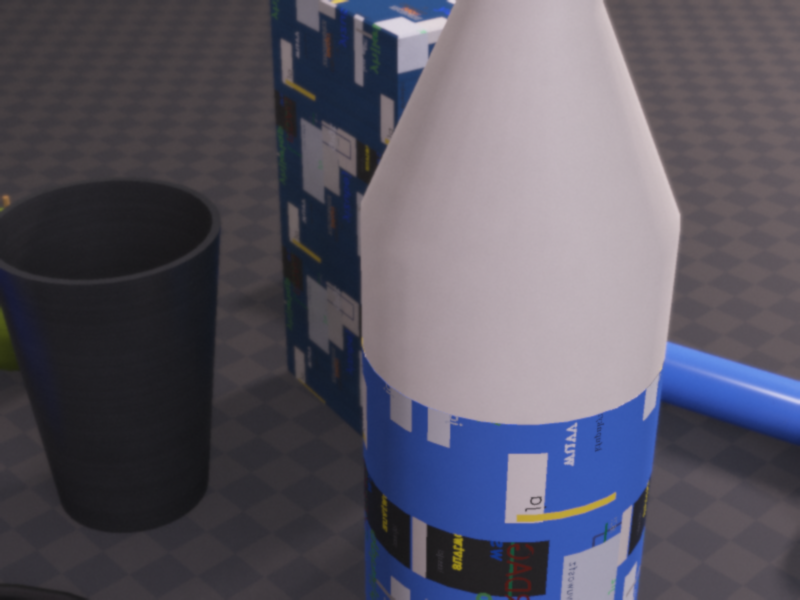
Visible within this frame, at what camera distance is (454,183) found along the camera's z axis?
29.1 centimetres

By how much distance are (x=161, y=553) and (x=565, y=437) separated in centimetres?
23.1

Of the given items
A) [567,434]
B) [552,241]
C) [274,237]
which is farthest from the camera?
[274,237]

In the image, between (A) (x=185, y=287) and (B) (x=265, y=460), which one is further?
(B) (x=265, y=460)

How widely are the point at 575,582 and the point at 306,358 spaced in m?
0.262

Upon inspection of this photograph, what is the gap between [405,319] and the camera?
306 mm

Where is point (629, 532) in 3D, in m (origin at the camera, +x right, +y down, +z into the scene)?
(0.058, 0.059, 0.341)

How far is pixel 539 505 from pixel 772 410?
25.1cm

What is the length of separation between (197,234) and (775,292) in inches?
12.11

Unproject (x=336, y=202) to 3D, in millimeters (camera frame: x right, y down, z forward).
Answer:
(-24, -37, 515)

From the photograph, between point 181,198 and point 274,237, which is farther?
point 274,237

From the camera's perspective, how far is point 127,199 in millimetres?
507

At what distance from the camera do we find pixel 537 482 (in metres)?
0.315

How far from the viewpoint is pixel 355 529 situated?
1.659 ft

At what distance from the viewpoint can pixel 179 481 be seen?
50.0 centimetres

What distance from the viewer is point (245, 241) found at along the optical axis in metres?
0.707

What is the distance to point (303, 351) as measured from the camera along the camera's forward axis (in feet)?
1.900

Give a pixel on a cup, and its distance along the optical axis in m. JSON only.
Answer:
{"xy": [116, 342], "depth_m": 0.451}
